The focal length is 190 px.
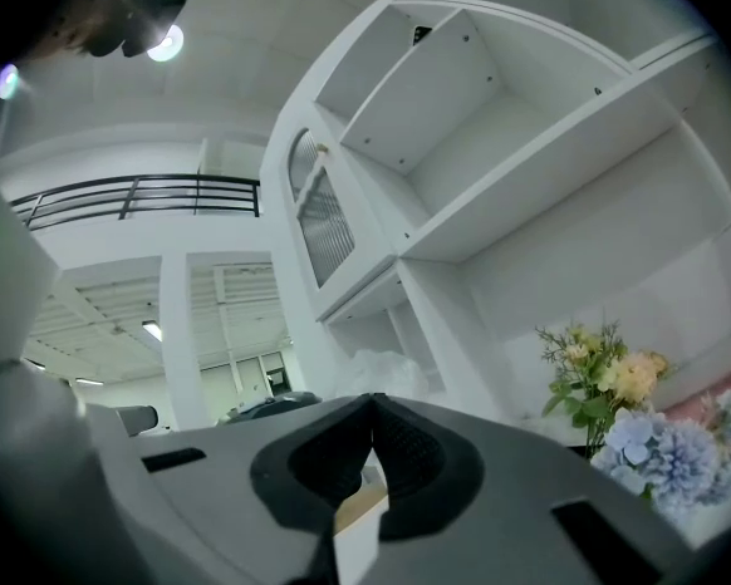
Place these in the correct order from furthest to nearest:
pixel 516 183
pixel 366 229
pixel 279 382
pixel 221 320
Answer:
pixel 279 382, pixel 221 320, pixel 366 229, pixel 516 183

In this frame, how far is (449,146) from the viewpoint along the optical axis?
0.414 meters

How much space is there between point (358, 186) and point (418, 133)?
10.77 inches

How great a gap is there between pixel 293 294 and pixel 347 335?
3.243 feet

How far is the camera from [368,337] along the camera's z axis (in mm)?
517

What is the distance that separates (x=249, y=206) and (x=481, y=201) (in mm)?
2677

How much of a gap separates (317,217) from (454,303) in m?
0.373

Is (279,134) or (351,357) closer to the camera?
(351,357)

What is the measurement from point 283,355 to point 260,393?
18.859 feet

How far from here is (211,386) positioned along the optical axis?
4198mm

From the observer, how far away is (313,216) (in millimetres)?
466

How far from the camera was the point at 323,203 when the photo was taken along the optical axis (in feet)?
1.389

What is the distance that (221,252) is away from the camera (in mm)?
1498

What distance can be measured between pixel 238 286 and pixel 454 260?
2746 millimetres

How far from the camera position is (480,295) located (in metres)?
0.405

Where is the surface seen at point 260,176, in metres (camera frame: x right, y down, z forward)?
(-1.400, -1.543, 2.150)

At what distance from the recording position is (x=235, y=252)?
159.2 cm

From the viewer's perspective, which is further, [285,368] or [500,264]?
[285,368]

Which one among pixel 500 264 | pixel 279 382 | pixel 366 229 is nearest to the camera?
pixel 366 229

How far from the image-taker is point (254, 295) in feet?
8.881

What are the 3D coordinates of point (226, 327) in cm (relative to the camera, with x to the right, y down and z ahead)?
(-264.6, 63.4, 315.9)

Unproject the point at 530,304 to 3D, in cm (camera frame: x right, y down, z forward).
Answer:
(35.1, 2.3, 32.2)
